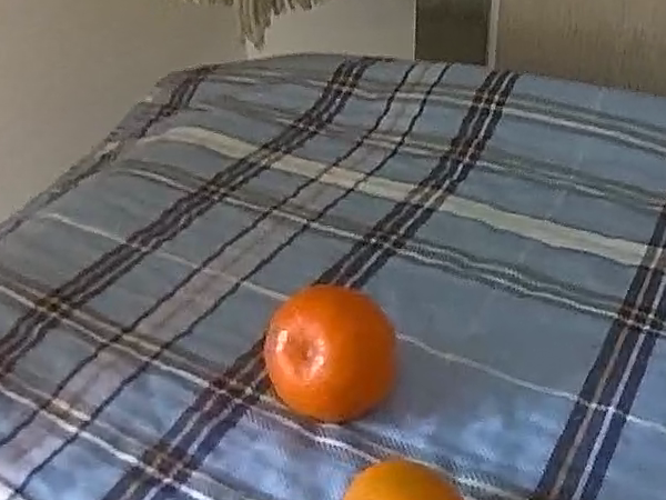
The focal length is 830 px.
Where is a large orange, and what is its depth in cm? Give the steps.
Location: (333, 346)
Endpoints: (330, 285), (330, 421)
Span in the image = 421 - 285 = 136 px
Actual span ~ 3.9 cm
Depth = focal length * actual span / span in the image = 830 * 3.9 / 136 = 23.8 cm
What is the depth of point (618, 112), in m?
0.377
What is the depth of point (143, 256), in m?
0.312
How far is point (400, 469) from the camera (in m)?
0.196
